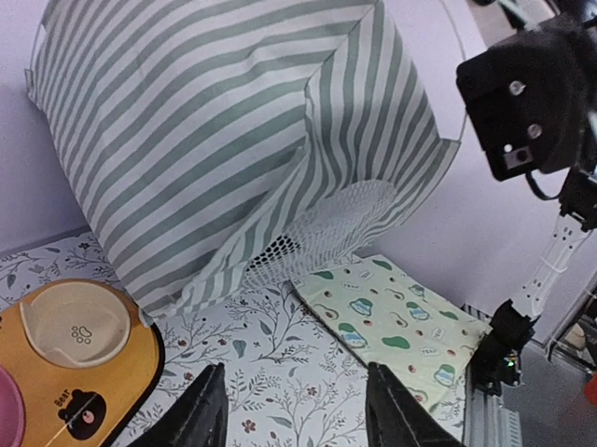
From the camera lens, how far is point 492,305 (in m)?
0.707

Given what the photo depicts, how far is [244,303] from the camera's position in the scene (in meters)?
0.492

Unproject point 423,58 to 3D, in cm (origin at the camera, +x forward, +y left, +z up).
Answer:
(65.3, -30.4, 38.6)

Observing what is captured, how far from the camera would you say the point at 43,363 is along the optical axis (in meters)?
0.221

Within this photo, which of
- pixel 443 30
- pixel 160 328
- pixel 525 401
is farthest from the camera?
pixel 443 30

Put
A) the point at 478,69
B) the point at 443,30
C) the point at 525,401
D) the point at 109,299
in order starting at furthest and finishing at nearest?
the point at 443,30
the point at 525,401
the point at 109,299
the point at 478,69

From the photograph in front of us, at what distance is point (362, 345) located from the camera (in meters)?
0.471

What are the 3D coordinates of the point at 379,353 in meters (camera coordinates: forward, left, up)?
(0.464, -0.133, -0.214)

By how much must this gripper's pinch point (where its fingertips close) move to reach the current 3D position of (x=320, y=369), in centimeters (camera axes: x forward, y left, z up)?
(32.2, -3.5, -16.1)

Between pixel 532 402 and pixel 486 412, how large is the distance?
0.517 feet

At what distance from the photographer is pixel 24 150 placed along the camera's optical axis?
352mm

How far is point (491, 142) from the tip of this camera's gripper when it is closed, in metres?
0.148

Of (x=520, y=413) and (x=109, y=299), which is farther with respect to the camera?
(x=520, y=413)

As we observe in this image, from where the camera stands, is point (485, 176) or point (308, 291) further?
point (485, 176)

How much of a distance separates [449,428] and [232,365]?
331 millimetres

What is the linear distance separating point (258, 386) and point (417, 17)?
82.7cm

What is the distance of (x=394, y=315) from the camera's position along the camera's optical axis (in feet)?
1.886

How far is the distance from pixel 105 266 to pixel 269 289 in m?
0.280

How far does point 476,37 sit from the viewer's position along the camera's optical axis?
0.588 metres

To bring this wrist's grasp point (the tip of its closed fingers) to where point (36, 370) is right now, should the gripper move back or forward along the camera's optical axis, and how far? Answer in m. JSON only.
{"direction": "forward", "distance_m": 0.118}

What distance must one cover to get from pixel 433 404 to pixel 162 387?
14.75 inches

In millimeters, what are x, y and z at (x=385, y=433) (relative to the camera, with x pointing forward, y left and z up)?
(73, -25, -60)

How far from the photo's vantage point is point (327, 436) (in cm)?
31.8

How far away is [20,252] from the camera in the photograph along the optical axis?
374 mm

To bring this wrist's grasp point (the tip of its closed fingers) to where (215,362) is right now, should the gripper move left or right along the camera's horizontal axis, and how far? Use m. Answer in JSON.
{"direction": "left", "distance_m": 0.102}

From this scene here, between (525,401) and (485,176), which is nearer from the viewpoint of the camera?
(525,401)

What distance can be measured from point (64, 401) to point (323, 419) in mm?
291
